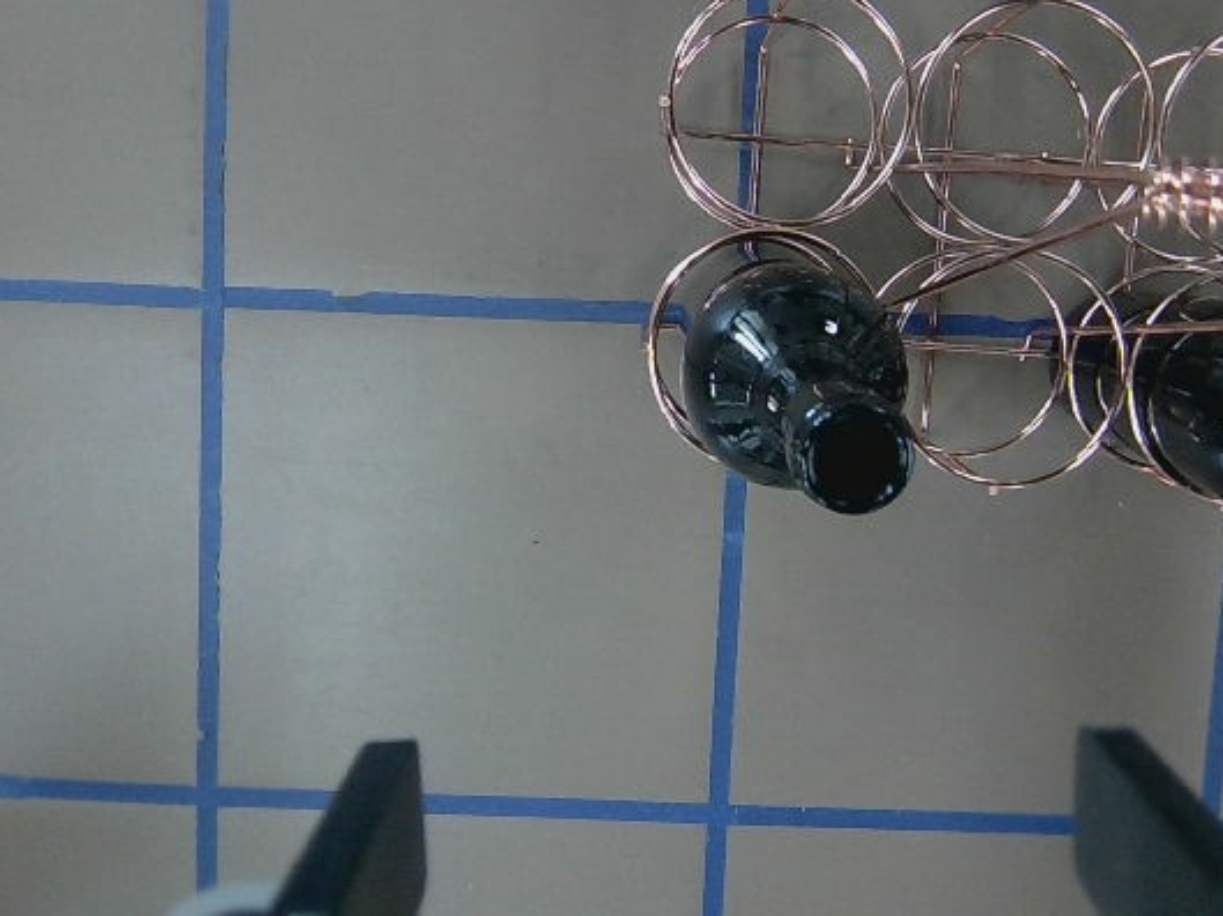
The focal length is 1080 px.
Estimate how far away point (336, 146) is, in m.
0.49
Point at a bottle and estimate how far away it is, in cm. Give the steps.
Location: (791, 355)
Opposite edges: (683, 386), (905, 386)
Size in the image = 905 - 683 = 222 px
Actual size ≈ 6.9 cm
Depth = focal length × actual size / size in the image = 1080 × 6.9 / 222 = 33.6 cm
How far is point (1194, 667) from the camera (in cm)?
51.1
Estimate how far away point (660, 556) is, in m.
0.51
